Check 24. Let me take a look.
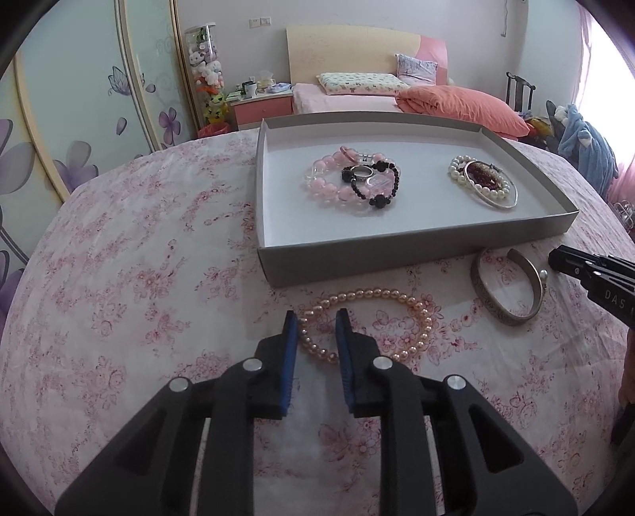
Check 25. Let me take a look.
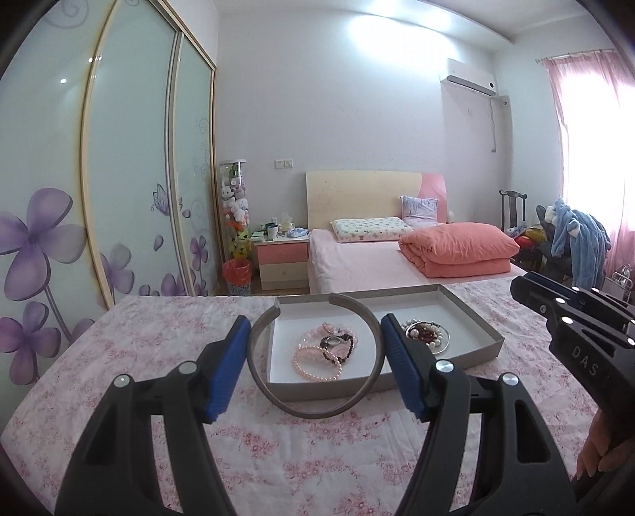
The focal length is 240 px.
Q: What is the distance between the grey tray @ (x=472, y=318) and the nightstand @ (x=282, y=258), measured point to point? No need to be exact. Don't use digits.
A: one hundred eighty-four centimetres
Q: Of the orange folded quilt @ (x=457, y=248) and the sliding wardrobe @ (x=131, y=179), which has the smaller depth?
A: the sliding wardrobe
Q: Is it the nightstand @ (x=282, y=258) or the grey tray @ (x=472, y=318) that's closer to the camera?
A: the grey tray
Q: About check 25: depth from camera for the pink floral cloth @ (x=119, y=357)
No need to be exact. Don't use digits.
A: twenty-eight centimetres
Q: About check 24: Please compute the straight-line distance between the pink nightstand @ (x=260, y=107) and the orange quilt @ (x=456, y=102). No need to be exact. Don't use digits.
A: one hundred thirty-five centimetres
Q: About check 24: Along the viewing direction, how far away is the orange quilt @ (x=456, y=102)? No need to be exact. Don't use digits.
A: eighty-seven centimetres
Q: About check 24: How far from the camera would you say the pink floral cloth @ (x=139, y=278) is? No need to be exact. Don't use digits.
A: fifteen centimetres
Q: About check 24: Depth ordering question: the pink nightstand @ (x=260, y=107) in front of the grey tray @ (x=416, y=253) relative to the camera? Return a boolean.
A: false
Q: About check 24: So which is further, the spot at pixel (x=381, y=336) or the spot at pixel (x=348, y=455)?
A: the spot at pixel (x=381, y=336)
